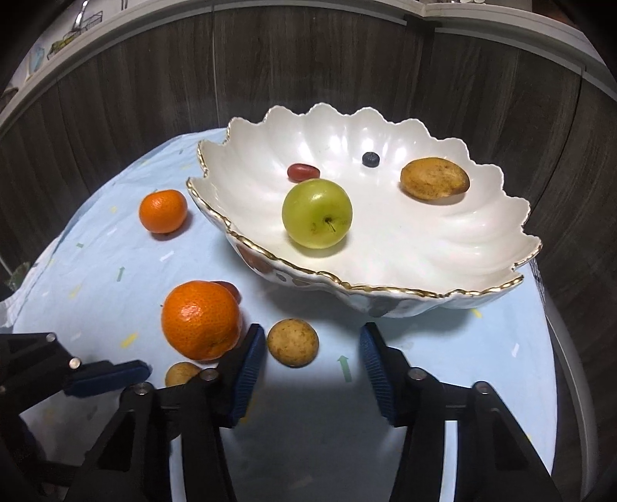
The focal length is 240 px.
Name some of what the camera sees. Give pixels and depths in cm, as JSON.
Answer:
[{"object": "green apple", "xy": [317, 213], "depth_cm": 14.5}, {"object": "small red fruit", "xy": [303, 172], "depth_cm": 22.3}, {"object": "tan oblong fruit", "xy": [435, 178], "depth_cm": 20.3}, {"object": "blueberry", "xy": [371, 158], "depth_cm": 25.9}]

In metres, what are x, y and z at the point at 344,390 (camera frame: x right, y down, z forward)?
(0.017, 0.068, 0.116)

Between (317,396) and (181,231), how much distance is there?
0.176 metres

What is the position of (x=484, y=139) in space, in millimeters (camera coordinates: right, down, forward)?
(296, -217, 285)

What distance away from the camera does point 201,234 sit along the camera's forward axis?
7.44 inches

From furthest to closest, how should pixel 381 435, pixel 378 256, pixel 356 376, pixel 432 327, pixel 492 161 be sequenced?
pixel 492 161, pixel 378 256, pixel 432 327, pixel 356 376, pixel 381 435

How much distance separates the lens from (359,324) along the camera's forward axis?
14.3 cm

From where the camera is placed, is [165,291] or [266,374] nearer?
[266,374]

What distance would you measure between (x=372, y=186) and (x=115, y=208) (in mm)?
305

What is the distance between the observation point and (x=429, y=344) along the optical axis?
5.25 inches

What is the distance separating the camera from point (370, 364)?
0.103m

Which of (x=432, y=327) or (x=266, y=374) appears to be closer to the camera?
(x=266, y=374)

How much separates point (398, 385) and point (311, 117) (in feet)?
0.943

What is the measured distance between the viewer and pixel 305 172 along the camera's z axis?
22.4cm

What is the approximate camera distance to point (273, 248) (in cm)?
16.5

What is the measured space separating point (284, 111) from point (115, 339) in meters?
0.279

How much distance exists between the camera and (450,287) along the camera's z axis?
0.139 meters

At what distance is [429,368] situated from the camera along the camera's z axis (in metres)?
0.122
